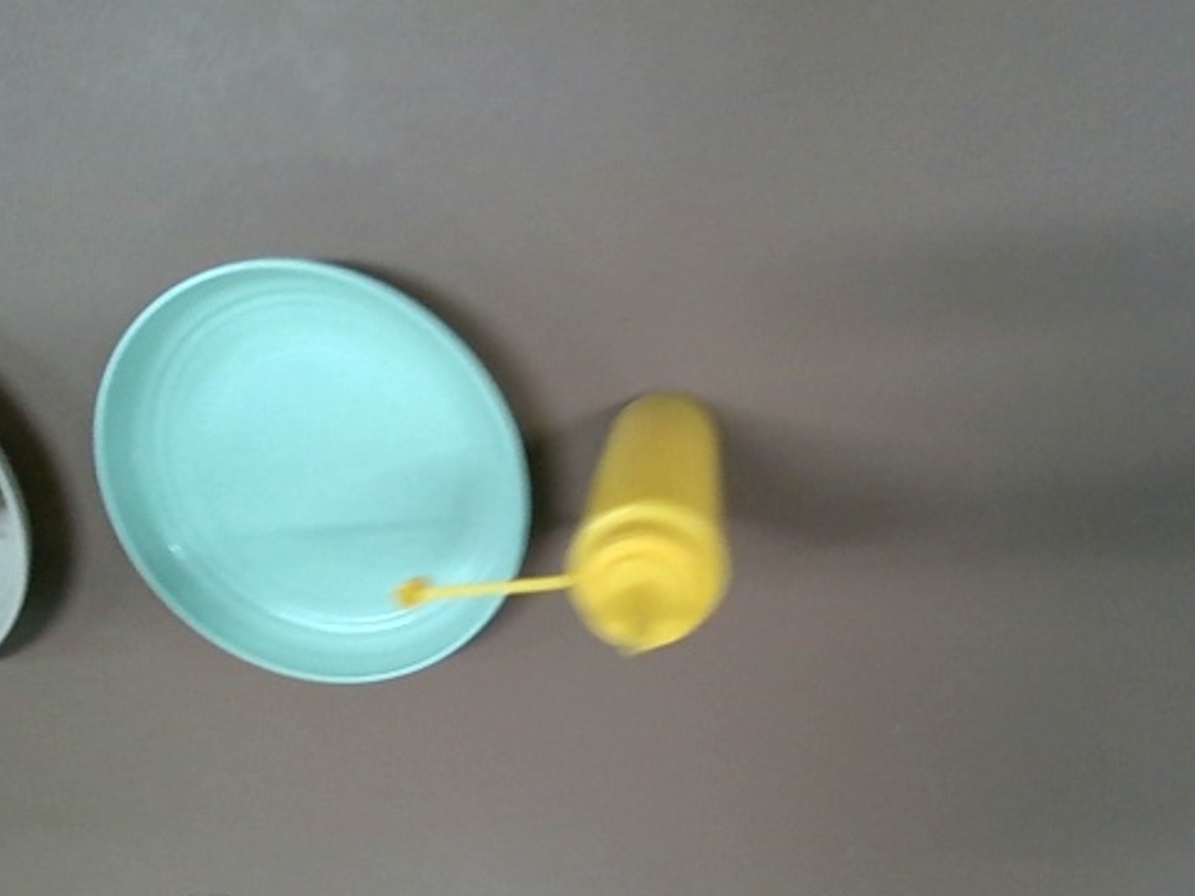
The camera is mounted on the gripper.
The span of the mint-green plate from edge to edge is 20 cm.
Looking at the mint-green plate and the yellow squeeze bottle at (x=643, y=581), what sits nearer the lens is the yellow squeeze bottle.
